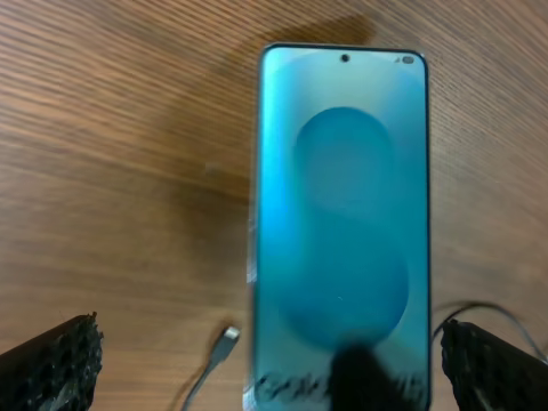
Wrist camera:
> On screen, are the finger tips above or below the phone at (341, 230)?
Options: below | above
below
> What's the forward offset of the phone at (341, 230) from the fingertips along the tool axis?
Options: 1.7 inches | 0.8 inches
1.7 inches
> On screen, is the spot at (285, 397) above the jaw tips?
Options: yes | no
no
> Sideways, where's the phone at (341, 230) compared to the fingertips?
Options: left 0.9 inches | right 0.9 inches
right 0.9 inches
